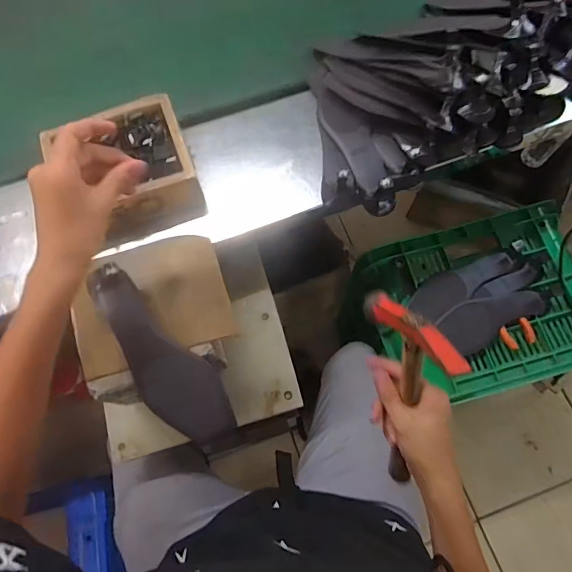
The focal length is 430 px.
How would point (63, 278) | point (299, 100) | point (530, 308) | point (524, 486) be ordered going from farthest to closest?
point (524, 486) → point (530, 308) → point (299, 100) → point (63, 278)

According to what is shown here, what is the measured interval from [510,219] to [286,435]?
82.9 centimetres

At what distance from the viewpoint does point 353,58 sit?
2.182 feet

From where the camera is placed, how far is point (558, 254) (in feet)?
2.618

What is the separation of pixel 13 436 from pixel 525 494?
132.7 cm

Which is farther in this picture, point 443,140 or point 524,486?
point 524,486

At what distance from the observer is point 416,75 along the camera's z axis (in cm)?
61.0

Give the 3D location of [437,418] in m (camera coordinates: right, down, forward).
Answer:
(0.158, 0.139, 0.453)

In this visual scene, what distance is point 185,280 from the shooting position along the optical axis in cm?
55.5

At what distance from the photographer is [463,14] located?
656 millimetres

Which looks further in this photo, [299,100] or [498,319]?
[498,319]

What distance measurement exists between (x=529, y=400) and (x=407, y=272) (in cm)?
79.0

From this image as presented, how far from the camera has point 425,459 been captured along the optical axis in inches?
17.26

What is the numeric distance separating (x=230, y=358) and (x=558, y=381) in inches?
43.74

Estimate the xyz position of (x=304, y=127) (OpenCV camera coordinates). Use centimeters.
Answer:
(2.8, -23.9, 65.1)

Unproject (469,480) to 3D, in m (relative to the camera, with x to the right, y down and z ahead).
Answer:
(0.515, 0.546, 1.216)

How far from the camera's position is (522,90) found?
0.609 meters

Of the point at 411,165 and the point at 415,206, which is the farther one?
the point at 415,206

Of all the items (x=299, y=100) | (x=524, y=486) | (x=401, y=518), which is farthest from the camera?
(x=524, y=486)

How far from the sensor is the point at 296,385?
65.2cm

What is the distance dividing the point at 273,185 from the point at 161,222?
169 millimetres

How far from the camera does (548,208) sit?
837mm

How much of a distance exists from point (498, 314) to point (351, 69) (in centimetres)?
47.8
